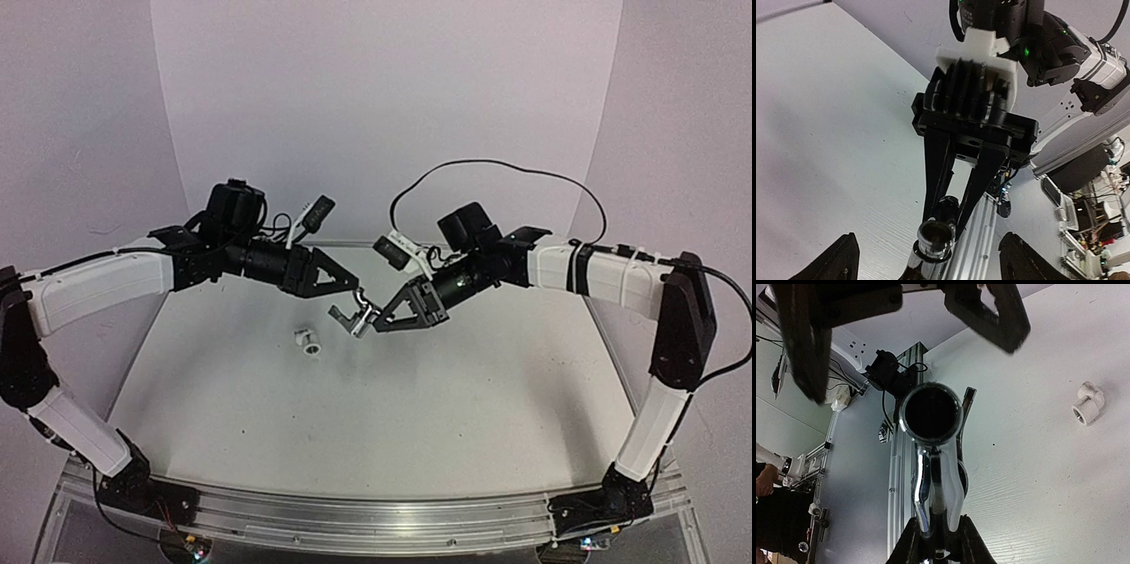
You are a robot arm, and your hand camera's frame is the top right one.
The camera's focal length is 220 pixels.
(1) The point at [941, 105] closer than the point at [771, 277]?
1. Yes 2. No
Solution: 1
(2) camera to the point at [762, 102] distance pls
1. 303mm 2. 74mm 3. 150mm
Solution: 1
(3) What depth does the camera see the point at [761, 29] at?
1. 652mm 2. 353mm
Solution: 2
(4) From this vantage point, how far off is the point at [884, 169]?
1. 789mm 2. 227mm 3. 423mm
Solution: 3
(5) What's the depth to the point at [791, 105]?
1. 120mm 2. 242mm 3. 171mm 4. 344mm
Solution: 4
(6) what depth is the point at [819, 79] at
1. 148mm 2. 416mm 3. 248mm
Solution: 2
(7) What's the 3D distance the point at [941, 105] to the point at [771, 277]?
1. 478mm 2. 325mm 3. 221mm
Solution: 2
